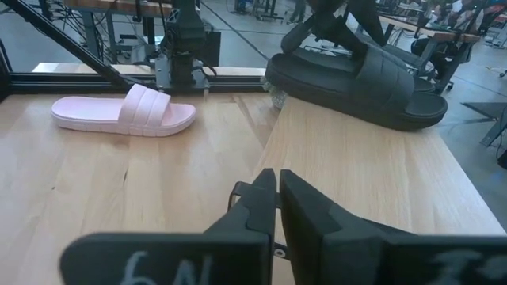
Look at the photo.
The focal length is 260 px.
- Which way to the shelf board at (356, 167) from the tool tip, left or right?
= right
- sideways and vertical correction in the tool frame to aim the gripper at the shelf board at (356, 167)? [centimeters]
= right: 8.6; down: 5.2
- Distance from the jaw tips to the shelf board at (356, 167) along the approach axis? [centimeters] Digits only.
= 12.3
